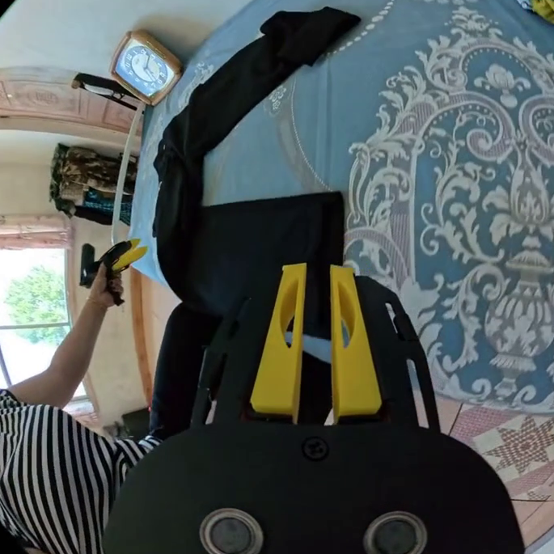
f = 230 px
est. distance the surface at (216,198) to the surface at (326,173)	23.8 cm
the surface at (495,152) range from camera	11.2 cm
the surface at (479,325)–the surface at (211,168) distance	48.9 cm
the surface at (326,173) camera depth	23.6 cm
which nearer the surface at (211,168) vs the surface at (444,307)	the surface at (444,307)
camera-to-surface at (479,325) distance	12.9 cm
